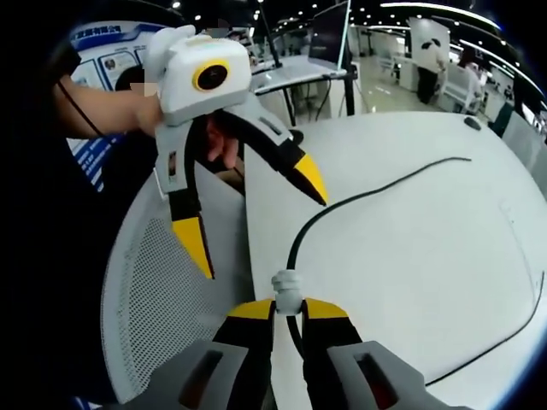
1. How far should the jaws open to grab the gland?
~17 mm.
